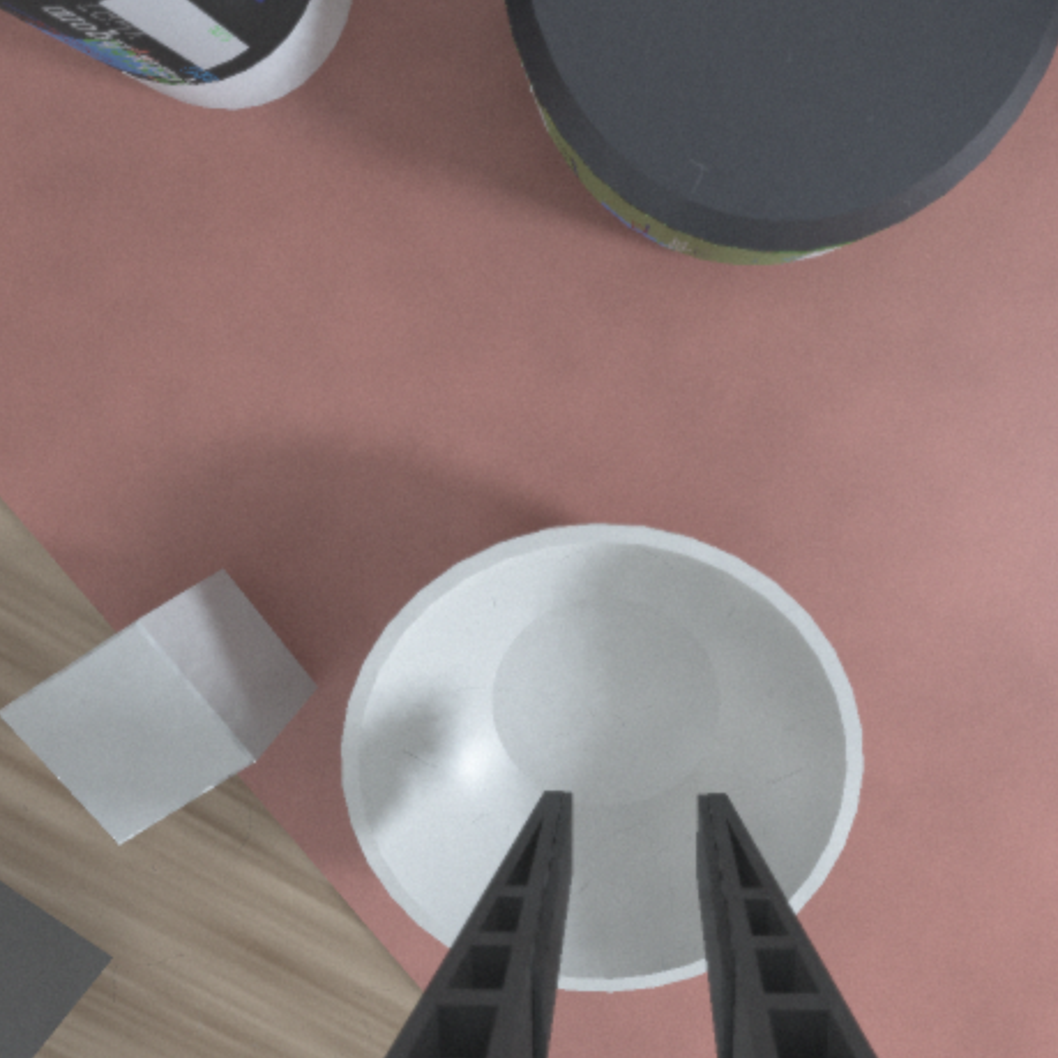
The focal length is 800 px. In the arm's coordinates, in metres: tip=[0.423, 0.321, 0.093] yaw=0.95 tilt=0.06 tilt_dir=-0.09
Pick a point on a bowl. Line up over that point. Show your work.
Bowl: pixel (607, 724)
Spot straight below the gripper: (631, 737)
Offset right in the image ≈ -0.006 m
Offset up in the image ≈ 0.003 m
Image right, in the arm's axes = (cos(yaw), sin(yaw)) = (cos(0.95), sin(0.95)) = (0.582, 0.813)
Image up, in the arm's axes = (-sin(yaw), cos(yaw)) = (-0.813, 0.582)
Move = offset right × image right + offset up × image up = -0.006 × (0.582, 0.813) + 0.003 × (-0.813, 0.582) = (-0.006, -0.003) m
Goal = tip + move = (0.423, 0.321) + (-0.006, -0.003) = (0.417, 0.318) m
Distance to move = √((-0.006)² + (-0.003)²) = 0.007 m
Lined up before the move (within 0.02 m)? 0.007 < 0.02, so yes
